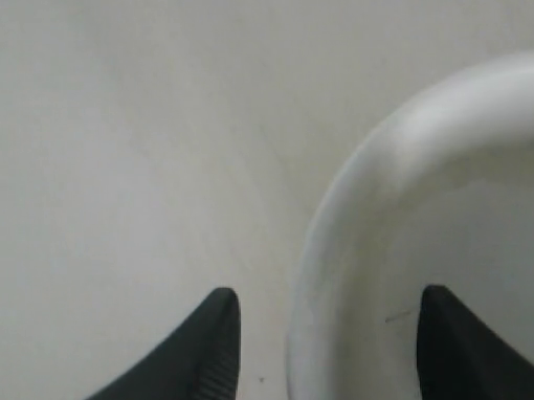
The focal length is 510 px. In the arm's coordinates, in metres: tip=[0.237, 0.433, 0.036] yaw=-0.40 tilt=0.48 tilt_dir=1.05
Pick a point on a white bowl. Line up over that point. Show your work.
White bowl: pixel (493, 227)
Going straight down, the gripper lands at: (322, 308)
Error right in the picture ≈ 0.051 m
Error up in the picture ≈ 0.025 m
Picture right, in the arm's axes = (cos(yaw), sin(yaw)) = (cos(-0.40), sin(-0.40)) = (0.921, -0.389)
Picture up, in the arm's axes = (-sin(yaw), cos(yaw)) = (0.389, 0.921)
Move = error right × picture right + error up × picture up = 0.051 × (0.921, -0.389) + 0.025 × (0.389, 0.921) = (0.057, 0.003) m
New position = tip + move = (0.237, 0.433) + (0.057, 0.003) = (0.294, 0.436) m
Length of the move = √(0.057² + 0.003²) = 0.057 m
Already lined up (within 0.02 m)? 0.057 ≥ 0.02, so no
